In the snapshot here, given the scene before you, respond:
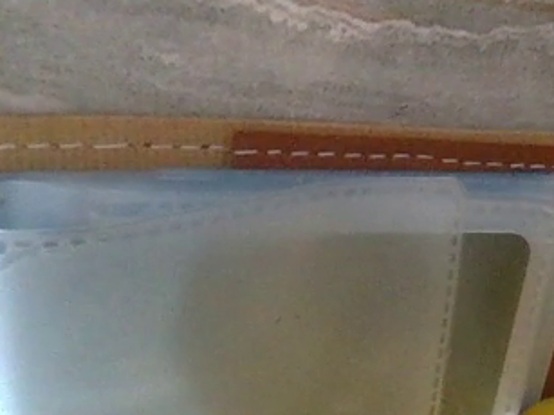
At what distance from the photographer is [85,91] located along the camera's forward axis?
7.5cm

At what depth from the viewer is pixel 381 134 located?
3.27 inches

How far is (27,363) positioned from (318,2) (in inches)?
1.89

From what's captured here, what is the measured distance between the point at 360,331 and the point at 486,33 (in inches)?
1.50

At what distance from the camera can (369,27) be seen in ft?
0.26

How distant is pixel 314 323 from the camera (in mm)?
79

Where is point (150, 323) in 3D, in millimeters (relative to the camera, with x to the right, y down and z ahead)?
(-13, 12, 74)

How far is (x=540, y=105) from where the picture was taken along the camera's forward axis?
0.09 metres

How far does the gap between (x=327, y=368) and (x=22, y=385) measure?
0.03 meters

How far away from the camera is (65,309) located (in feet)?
0.23

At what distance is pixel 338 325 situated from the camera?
8.0 centimetres

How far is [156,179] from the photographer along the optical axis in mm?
75

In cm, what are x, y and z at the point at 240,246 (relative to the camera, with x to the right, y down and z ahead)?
(-0.4, 0.4, 7.4)

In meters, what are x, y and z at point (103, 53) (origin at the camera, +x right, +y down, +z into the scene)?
(-0.017, -0.015, 0.074)

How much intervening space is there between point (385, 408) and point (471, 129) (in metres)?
0.04

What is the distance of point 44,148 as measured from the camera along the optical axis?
7.4 cm
